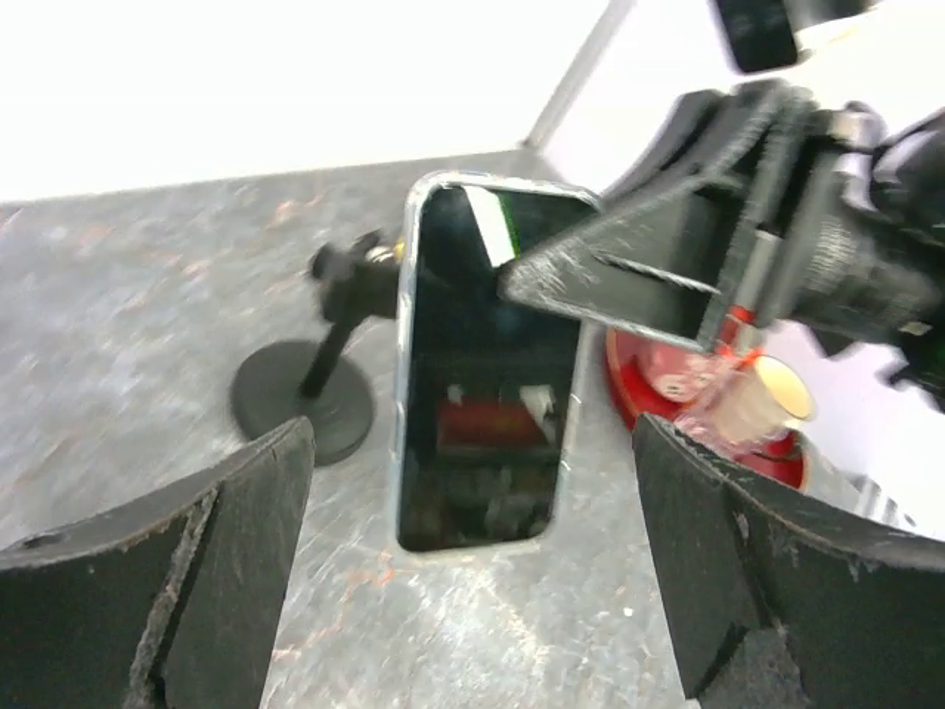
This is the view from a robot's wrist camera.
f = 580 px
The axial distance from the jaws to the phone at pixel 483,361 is 2.1 in.
